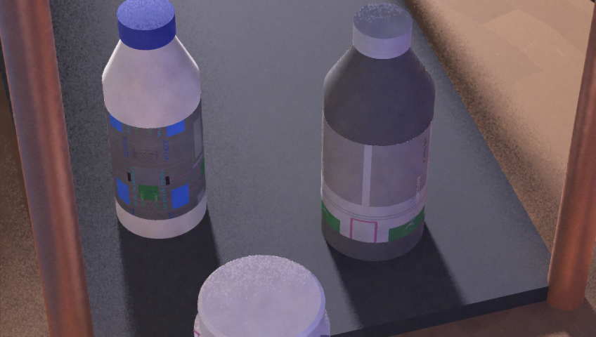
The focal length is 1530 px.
What's the distance to the point at (363, 300) from the camera position?
A. 1659 millimetres
B. 834 millimetres
C. 211 millimetres
D. 420 millimetres
Answer: B. 834 millimetres
distance from camera to the bottle at (376, 140)?
A. 1138 millimetres
B. 793 millimetres
Answer: B. 793 millimetres
Find the depth of the point at (319, 320).
A. 690 millimetres
B. 1027 millimetres
Answer: A. 690 millimetres
How far does the camera sit from the point at (114, 230)?
A. 872 millimetres
B. 1872 millimetres
Answer: A. 872 millimetres
